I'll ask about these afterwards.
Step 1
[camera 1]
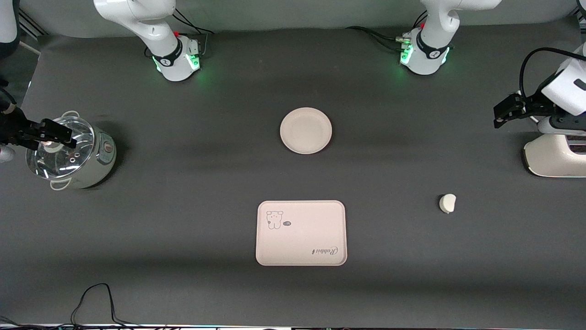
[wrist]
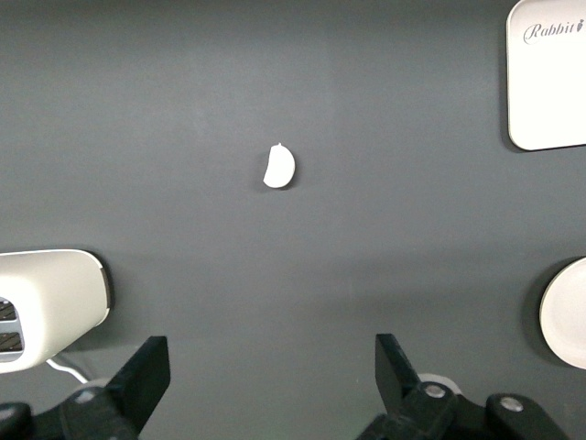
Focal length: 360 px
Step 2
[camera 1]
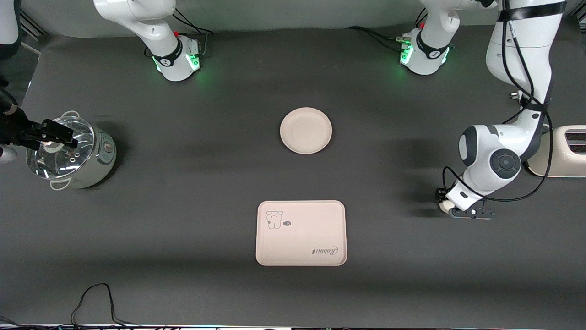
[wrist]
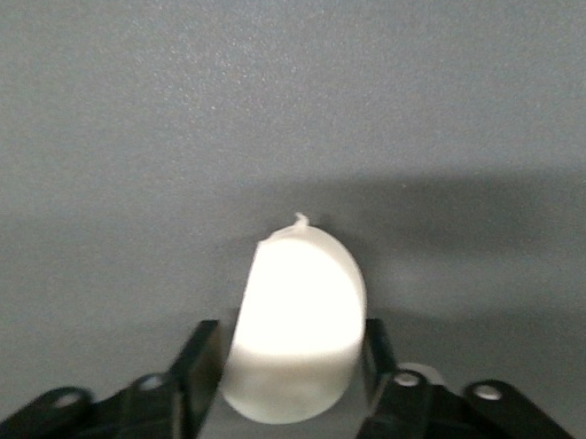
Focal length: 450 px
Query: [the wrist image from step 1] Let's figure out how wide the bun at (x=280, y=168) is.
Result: 4.4 cm.
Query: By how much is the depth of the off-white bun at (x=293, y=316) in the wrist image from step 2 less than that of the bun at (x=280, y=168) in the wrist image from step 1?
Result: 40.8 cm.
